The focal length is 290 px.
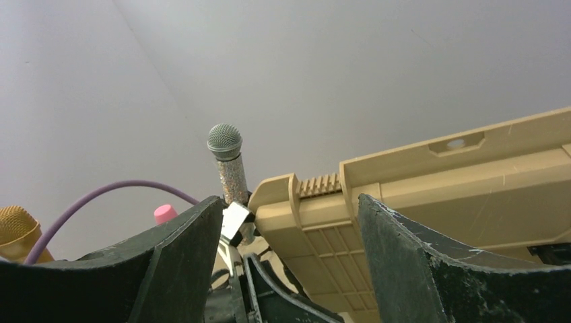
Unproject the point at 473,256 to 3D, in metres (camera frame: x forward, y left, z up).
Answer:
(0.074, -0.047, -0.023)

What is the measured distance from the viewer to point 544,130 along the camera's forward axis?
0.735 feet

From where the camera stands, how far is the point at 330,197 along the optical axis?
288mm

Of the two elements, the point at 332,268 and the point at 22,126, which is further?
the point at 22,126

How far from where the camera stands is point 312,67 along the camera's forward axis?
665mm

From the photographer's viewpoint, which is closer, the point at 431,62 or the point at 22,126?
the point at 431,62

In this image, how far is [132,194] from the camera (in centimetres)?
84.2

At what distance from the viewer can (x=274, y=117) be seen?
0.81 meters

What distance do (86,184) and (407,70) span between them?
0.82 meters

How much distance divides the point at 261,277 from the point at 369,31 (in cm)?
50.0

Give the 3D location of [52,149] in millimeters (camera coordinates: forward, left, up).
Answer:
(697, 575, 40)

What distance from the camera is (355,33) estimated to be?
57.4cm

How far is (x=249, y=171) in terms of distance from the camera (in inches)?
40.36

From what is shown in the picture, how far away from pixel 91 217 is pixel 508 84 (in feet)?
3.22

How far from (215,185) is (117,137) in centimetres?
37.5

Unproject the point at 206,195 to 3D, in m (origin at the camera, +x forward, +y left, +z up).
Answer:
(1.052, 0.305, -0.107)

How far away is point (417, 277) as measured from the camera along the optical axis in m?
0.09

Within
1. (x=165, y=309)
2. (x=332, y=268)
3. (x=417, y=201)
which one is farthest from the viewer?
(x=332, y=268)

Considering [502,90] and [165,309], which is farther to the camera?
[502,90]

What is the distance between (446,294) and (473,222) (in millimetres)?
223

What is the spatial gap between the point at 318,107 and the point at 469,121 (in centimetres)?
33.1

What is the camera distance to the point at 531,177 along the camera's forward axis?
0.730ft

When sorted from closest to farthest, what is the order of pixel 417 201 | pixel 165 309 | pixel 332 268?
pixel 165 309, pixel 417 201, pixel 332 268
